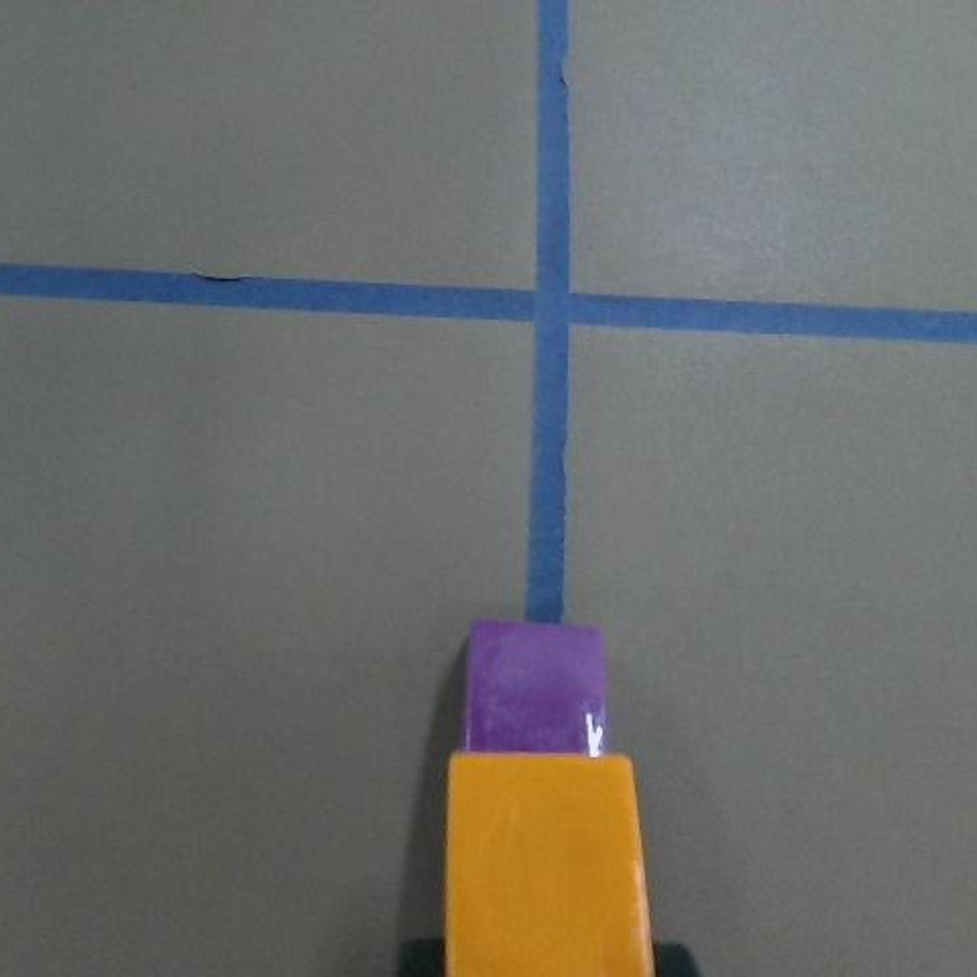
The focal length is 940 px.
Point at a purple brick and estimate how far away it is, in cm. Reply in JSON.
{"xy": [536, 676], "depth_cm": 21.3}
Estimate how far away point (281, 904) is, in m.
0.22
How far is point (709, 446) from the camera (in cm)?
26.0
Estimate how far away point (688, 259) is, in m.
0.28
